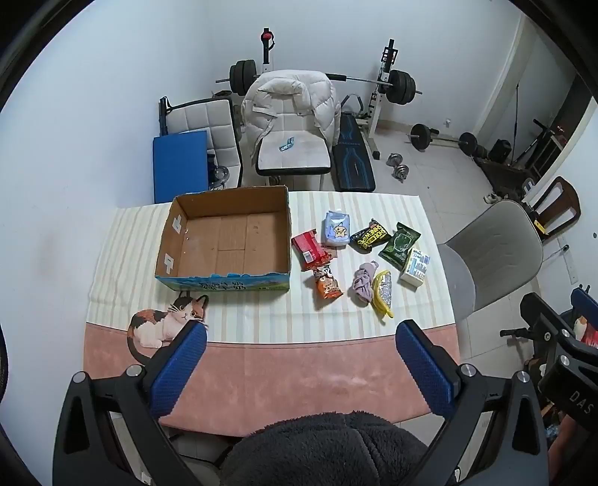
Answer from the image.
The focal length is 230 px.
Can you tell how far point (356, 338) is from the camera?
53.1 cm

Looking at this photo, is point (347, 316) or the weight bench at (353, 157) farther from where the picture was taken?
The weight bench at (353, 157)

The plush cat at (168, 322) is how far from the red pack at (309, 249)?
43.5 cm

